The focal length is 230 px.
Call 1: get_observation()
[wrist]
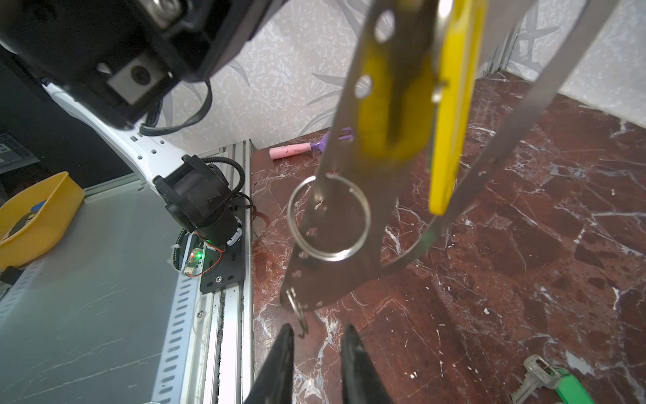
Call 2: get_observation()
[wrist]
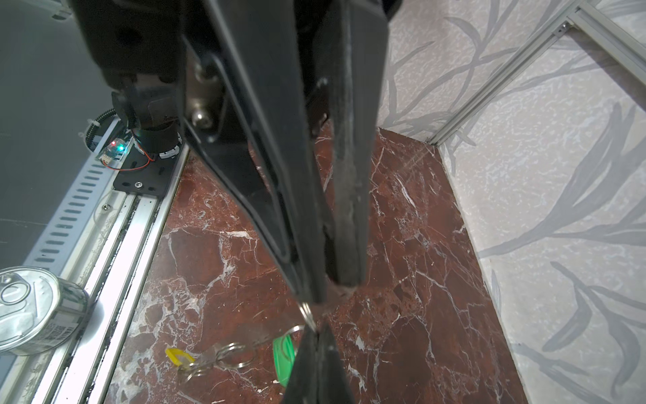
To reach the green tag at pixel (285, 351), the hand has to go left.
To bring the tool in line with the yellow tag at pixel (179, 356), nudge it left.
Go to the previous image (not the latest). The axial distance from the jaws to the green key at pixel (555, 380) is 5.9 cm.
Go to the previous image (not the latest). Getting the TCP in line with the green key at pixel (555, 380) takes 23.3 cm right and 15.2 cm down.
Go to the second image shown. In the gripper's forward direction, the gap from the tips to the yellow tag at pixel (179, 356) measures 11.9 cm.
